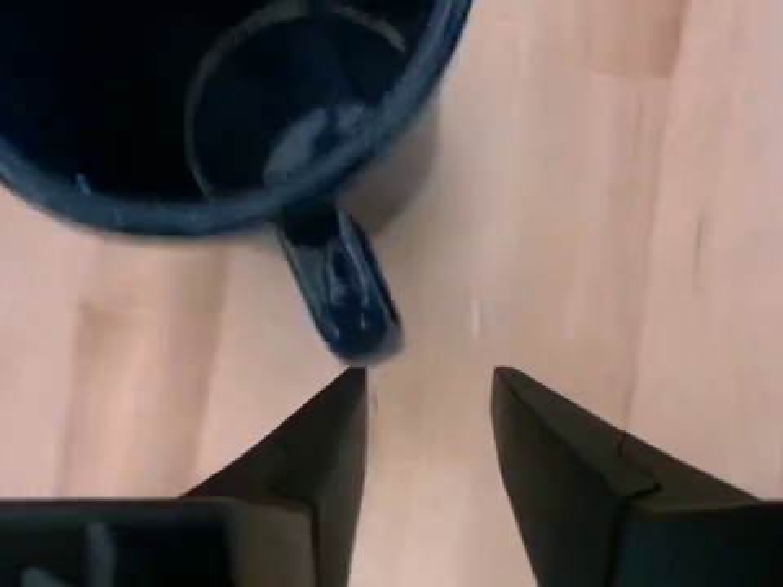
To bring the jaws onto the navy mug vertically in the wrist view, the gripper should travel 5.0cm up.
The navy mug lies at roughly 16.7cm from the camera.
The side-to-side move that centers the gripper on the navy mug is 7.6cm to the left.
